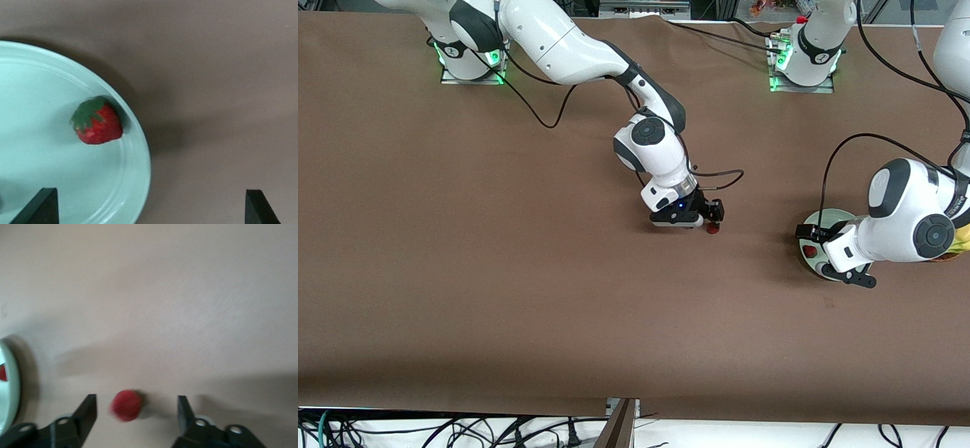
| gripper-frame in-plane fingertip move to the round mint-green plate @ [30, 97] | 0.092 m to the left, 0.041 m up |
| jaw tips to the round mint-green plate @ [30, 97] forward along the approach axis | 0.066 m |
